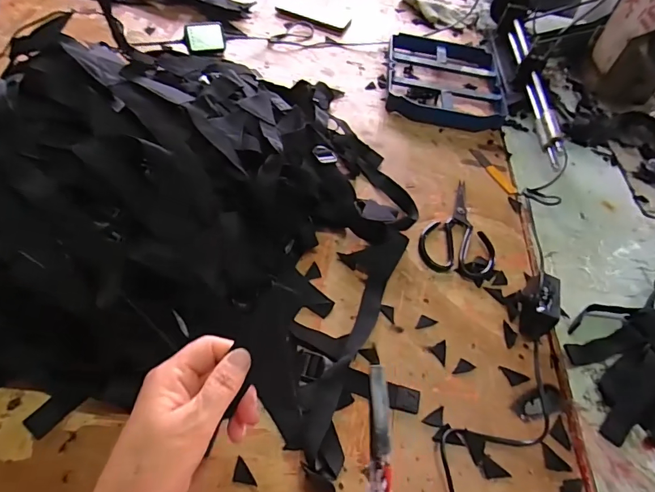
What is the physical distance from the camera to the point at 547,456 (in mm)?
456

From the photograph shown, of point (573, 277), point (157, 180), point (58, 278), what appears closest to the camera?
point (58, 278)

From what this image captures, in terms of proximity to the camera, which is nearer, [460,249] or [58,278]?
[58,278]

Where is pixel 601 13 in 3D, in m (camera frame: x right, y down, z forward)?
(0.566, -0.481, 0.887)

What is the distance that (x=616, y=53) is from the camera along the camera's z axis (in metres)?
0.83

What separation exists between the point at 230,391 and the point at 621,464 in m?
0.42

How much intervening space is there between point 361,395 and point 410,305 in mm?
137

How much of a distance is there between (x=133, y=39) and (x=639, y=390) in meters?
0.96

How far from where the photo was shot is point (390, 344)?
508mm

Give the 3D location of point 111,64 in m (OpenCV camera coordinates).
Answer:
(-0.228, -0.192, 0.455)

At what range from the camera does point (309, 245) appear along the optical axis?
0.56 metres

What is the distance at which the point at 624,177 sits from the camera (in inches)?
28.80

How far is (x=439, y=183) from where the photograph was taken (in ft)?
2.21

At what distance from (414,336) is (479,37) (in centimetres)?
77.8

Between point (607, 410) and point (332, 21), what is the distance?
2.871 ft

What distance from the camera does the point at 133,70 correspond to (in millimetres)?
459

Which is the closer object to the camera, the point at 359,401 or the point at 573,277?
the point at 359,401

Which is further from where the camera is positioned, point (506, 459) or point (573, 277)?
point (573, 277)

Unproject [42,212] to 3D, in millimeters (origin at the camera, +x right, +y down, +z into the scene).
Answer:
(-261, -30, 392)

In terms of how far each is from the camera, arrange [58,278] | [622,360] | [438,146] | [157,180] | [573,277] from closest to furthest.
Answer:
[58,278] < [157,180] < [622,360] < [573,277] < [438,146]

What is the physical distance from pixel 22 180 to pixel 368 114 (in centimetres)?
53.6

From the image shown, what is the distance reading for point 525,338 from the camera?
1.740 feet

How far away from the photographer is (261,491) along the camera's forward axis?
40.6 centimetres
